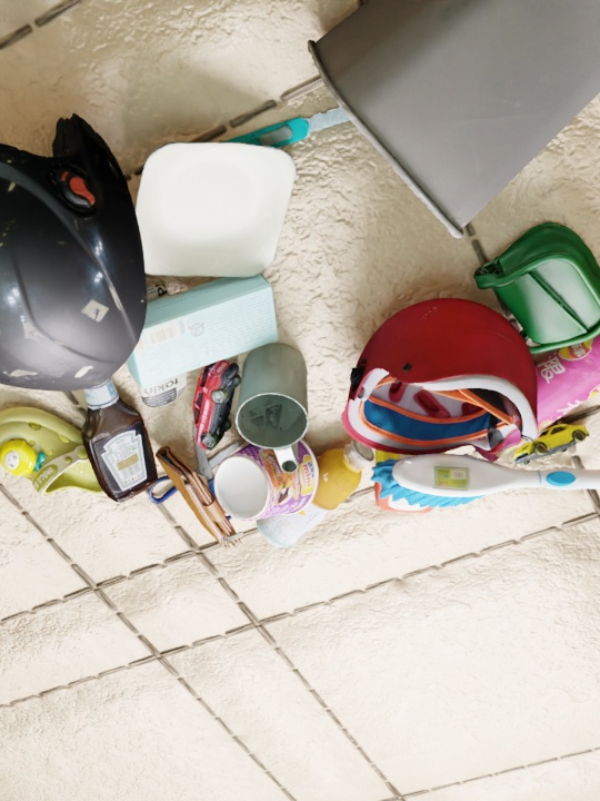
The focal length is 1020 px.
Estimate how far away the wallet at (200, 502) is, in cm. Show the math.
Endpoints: (163, 446), (232, 542)
Real span ≈ 15.0 cm
Span in the image = √((232 - 163)² + (542 - 446)²) = 118 px
Depth = focal length · real span / span in the image = 1020 · 15.0 / 118 = 129.7 cm
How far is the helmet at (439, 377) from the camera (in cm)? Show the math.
Endpoints: (350, 377), (536, 377)
Real span ≈ 21.0 cm
Span in the image = 536 - 350 = 186 px
Depth = focal length · real span / span in the image = 1020 · 21.0 / 186 = 115.2 cm
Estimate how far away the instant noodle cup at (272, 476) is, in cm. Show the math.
Endpoints: (211, 481), (319, 481)
Real span ≈ 13.3 cm
Span in the image = 319 - 211 = 108 px
Depth = focal length · real span / span in the image = 1020 · 13.3 / 108 = 125.6 cm
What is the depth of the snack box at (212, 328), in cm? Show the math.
Endpoints: (127, 361), (274, 302)
Real span ≈ 17.7 cm
Span in the image = √((274 - 127)² + (361 - 302)²) = 158 px
Depth = focal length · real span / span in the image = 1020 · 17.7 / 158 = 114.3 cm
